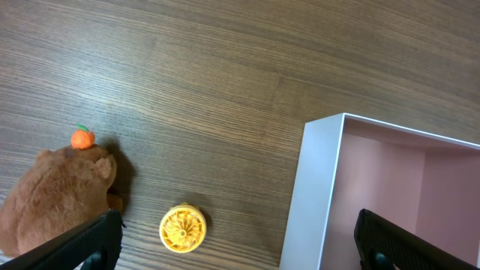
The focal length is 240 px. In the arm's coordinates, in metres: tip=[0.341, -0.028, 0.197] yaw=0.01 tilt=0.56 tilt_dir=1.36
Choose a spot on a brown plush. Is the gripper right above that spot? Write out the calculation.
Brown plush: pixel (57, 198)
Going straight down, the gripper lands at: (216, 177)
Error right in the image: about -0.136 m
Error up in the image: about -0.012 m
Image right, in the arm's axes = (cos(yaw), sin(yaw)) = (cos(0.01), sin(0.01)) = (1.000, 0.010)
Image up, in the arm's axes = (-sin(yaw), cos(yaw)) = (-0.010, 1.000)
Move = error right * image right + error up * image up = -0.136 * (1.000, 0.010) + (-0.012) * (-0.010, 1.000) = (-0.136, -0.013) m
Goal = tip + move = (0.341, -0.028) + (-0.136, -0.013) = (0.205, -0.041) m
Distance to move = sqrt((-0.136)^2 + (-0.013)^2) = 0.137 m
Lined up (within 0.02 m)? 0.137 >= 0.02, so no
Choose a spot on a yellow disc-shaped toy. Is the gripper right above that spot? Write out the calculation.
Yellow disc-shaped toy: pixel (182, 229)
Going straight down, the gripper lands at: (216, 177)
Error right in the image: about -0.037 m
Error up in the image: about -0.056 m
Image right, in the arm's axes = (cos(yaw), sin(yaw)) = (cos(0.01), sin(0.01)) = (1.000, 0.010)
Image up, in the arm's axes = (-sin(yaw), cos(yaw)) = (-0.010, 1.000)
Move = error right * image right + error up * image up = -0.037 * (1.000, 0.010) + (-0.056) * (-0.010, 1.000) = (-0.036, -0.056) m
Goal = tip + move = (0.341, -0.028) + (-0.036, -0.056) = (0.305, -0.084) m
Distance to move = sqrt((-0.036)^2 + (-0.056)^2) = 0.067 m
Lined up (within 0.02 m)? 0.067 >= 0.02, so no
